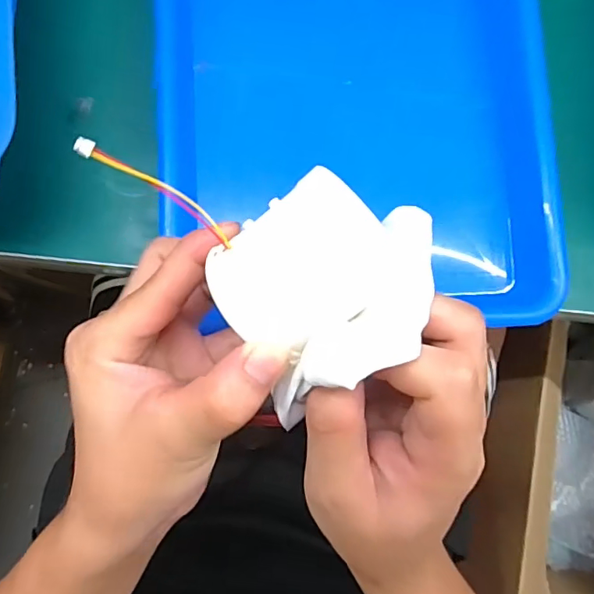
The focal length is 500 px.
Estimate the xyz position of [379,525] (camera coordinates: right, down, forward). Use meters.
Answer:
(0.031, 0.087, 0.197)

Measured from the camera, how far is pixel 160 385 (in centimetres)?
19.3

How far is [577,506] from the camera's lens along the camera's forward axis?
0.961 metres

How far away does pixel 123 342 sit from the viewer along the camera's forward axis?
0.196 m

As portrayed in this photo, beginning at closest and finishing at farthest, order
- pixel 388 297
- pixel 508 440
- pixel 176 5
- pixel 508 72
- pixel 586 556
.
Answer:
pixel 388 297
pixel 176 5
pixel 508 72
pixel 508 440
pixel 586 556

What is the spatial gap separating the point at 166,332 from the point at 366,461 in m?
0.105

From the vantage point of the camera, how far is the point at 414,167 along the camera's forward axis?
0.360m

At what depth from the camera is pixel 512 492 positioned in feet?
2.213

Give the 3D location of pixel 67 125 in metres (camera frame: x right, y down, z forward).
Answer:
(-0.151, -0.113, 0.312)

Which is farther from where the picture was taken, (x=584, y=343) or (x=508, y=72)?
(x=584, y=343)

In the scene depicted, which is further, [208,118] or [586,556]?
[586,556]

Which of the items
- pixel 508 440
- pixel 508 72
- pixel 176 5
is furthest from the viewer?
pixel 508 440

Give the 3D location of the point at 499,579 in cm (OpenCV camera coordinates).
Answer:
(25.2, 35.3, 65.9)

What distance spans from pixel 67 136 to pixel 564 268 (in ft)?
1.078

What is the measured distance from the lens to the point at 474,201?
350 millimetres

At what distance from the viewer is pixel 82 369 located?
0.196m

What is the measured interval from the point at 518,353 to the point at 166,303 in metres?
0.621

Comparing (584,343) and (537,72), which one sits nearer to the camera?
(537,72)

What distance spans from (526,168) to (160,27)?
252 millimetres

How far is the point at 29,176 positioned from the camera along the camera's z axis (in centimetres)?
30.2

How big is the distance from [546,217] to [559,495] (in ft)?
2.723

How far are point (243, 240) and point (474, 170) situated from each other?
0.737ft

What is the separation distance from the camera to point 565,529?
958 millimetres
